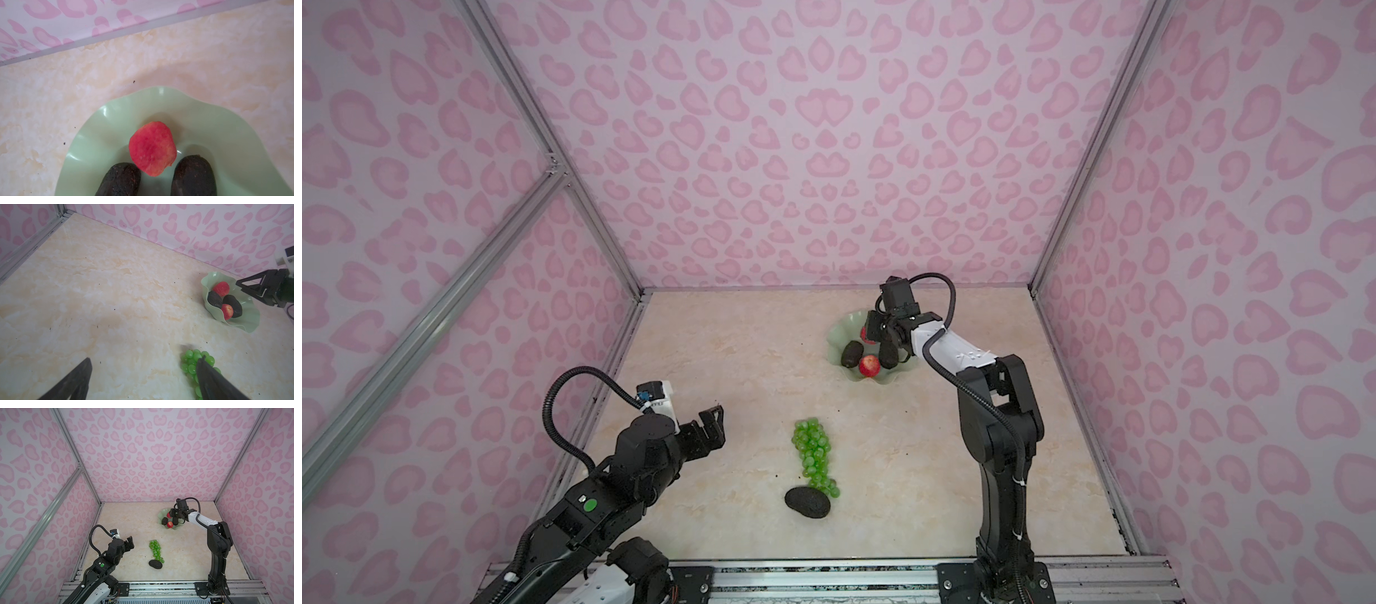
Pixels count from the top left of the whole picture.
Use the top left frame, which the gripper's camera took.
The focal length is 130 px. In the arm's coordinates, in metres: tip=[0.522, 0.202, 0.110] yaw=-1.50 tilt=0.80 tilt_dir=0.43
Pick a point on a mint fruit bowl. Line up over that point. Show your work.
Mint fruit bowl: at (96, 137)
Going straight down, the gripper lands at: (155, 176)
Error right in the picture ~ -0.073 m
Error up in the picture ~ 0.039 m
Picture right, in the arm's axes = (cos(yaw), sin(yaw)) = (cos(-1.50), sin(-1.50)) = (0.071, -0.997)
Picture up, in the arm's axes = (-sin(yaw), cos(yaw)) = (0.997, 0.071)
Move = error right * picture right + error up * picture up = -0.073 * (0.071, -0.997) + 0.039 * (0.997, 0.071) = (0.034, 0.076) m
Goal = tip + move = (0.522, 0.202) + (0.034, 0.076) = (0.556, 0.278) m
Length of the move = sqrt(0.034**2 + 0.076**2) = 0.083 m
Lined up before the move (within 0.02 m)? 0.083 >= 0.02, so no
